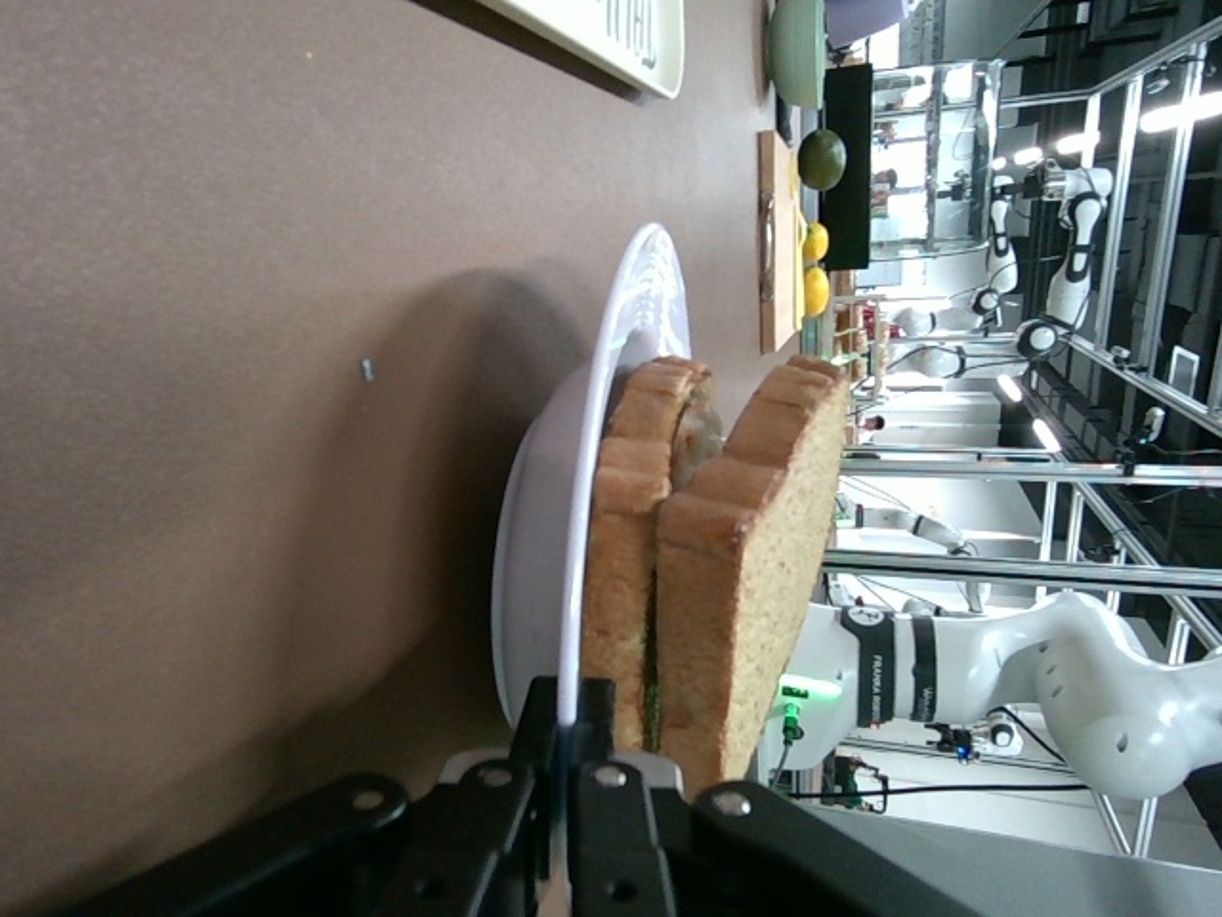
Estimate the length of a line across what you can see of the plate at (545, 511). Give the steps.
Actual size ≈ 13.4 cm
Edges: (506, 711), (659, 227)
Size in pixels = √((659 − 506)² + (711 − 227)²) = 508 px
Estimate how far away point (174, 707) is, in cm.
11.4
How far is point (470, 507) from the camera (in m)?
0.20
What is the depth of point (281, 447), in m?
0.14
